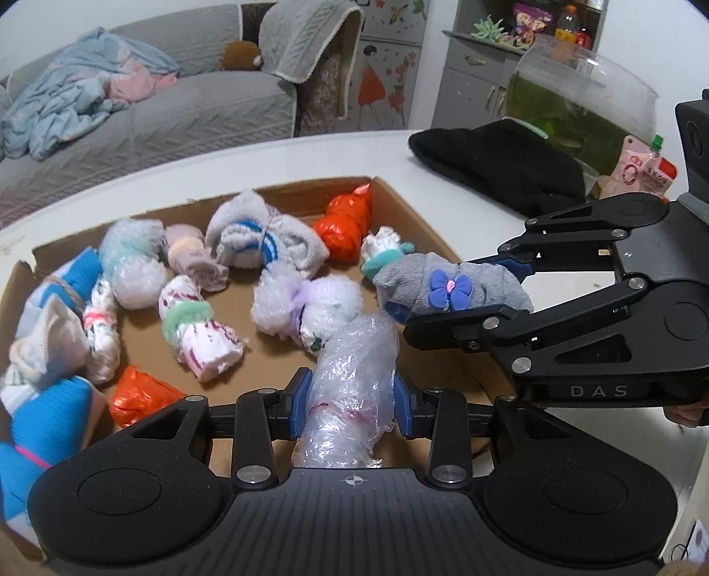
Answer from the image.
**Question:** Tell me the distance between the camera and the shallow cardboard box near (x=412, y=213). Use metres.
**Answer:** Roughly 0.234 m

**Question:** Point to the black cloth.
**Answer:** (x=496, y=169)

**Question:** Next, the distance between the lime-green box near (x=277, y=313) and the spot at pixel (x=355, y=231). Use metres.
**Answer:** Can't see any lime-green box

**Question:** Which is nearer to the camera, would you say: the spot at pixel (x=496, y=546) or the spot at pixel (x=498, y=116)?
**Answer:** The spot at pixel (x=496, y=546)

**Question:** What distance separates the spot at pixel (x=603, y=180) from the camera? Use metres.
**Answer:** Roughly 0.329 m

